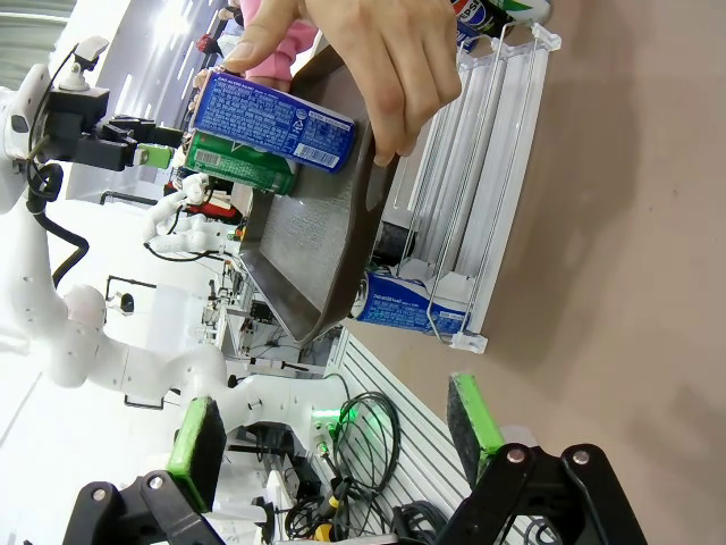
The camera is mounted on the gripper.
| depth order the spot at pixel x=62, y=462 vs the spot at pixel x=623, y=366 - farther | the spot at pixel x=62, y=462 |
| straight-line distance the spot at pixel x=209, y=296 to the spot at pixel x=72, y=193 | 252.7 centimeters |
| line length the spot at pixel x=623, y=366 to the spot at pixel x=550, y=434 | 9.3 centimeters |
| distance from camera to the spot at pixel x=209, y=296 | 292.9 centimeters |
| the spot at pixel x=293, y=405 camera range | 91.7 centimeters |
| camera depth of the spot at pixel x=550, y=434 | 32.6 centimeters |
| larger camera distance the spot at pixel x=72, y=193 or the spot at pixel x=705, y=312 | the spot at pixel x=72, y=193 |
